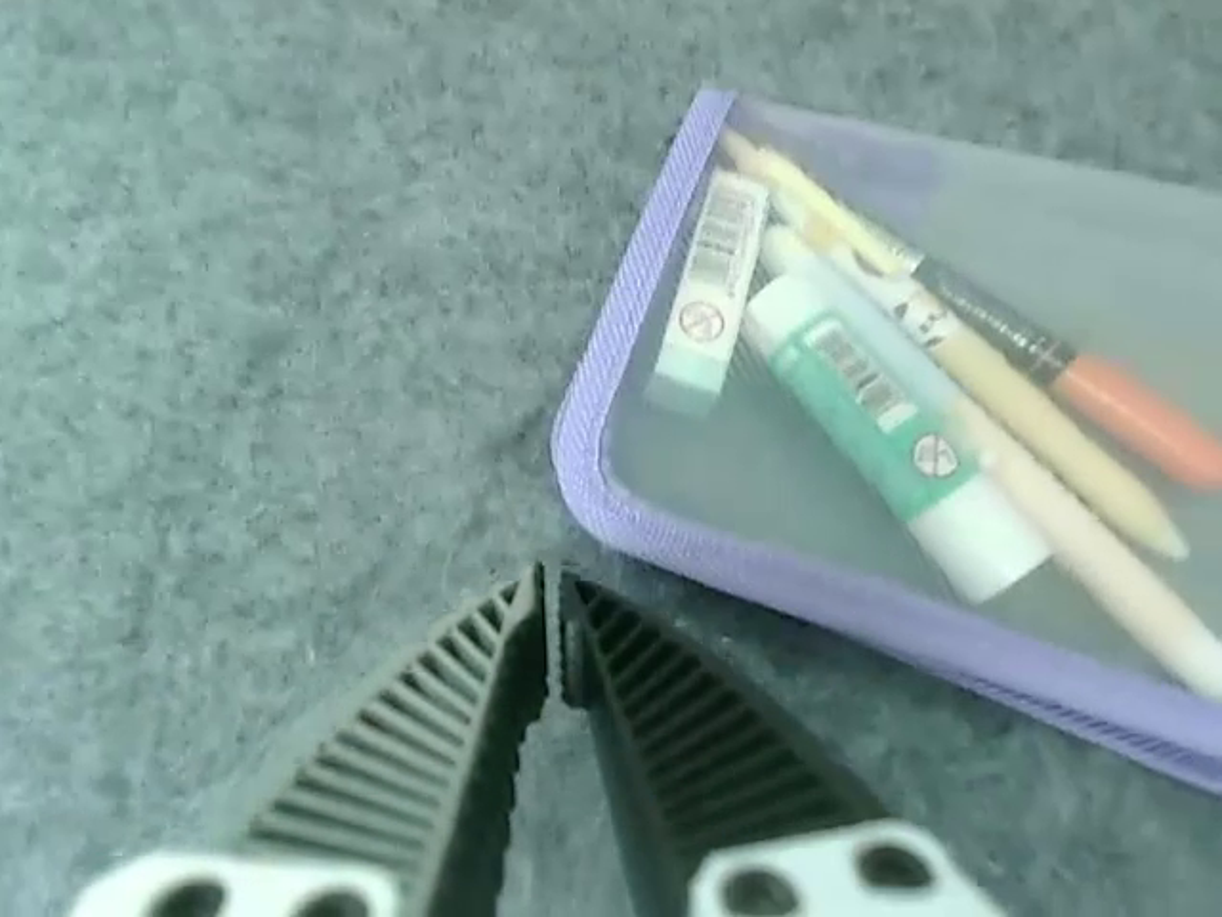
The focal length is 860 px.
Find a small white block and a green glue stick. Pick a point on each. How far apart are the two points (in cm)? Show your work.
Small white block: pixel (701, 291), depth ≈ 21.0 cm
Green glue stick: pixel (896, 426), depth ≈ 19.6 cm
Gap in the image plane ≈ 5.4 cm
Depth gap = 21.0 − 19.6 = 1.4 cm
Total distance = √(gap in the image plane² + depth gap²) = √(5.4² + 1.4²) = 5.6 cm
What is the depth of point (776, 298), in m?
0.211
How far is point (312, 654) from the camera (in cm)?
17.7
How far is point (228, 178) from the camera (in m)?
0.224
